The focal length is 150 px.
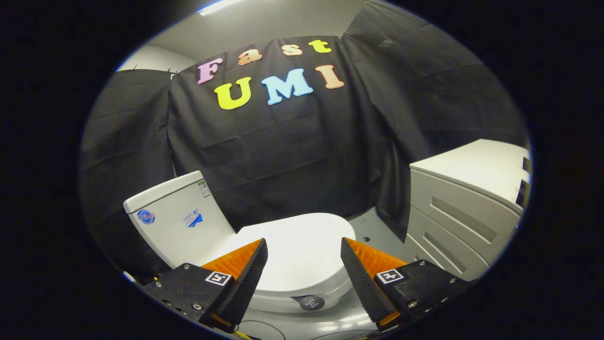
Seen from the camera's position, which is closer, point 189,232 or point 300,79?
point 189,232

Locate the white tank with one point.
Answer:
(177,222)

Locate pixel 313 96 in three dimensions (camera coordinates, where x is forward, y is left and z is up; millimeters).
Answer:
(1082, -52, 728)

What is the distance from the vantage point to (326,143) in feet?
3.70

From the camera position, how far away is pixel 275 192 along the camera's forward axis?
1.11 metres

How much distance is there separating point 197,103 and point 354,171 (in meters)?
1.49

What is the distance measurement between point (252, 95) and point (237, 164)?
0.65m

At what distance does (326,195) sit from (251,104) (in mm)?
1011

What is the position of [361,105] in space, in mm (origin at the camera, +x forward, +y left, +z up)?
(1075, -442, 656)

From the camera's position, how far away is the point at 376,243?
2.464ft

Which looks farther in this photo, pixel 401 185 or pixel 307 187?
pixel 307 187

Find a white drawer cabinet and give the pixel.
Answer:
[465,212]

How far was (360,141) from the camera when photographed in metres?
1.15

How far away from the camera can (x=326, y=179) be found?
45.53 inches

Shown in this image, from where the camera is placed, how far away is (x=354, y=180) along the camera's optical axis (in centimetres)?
118.9

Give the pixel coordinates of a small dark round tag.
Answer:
(311, 302)

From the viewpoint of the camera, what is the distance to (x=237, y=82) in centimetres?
100.5

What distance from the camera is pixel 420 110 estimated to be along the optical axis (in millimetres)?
631

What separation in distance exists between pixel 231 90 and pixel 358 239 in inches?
63.31
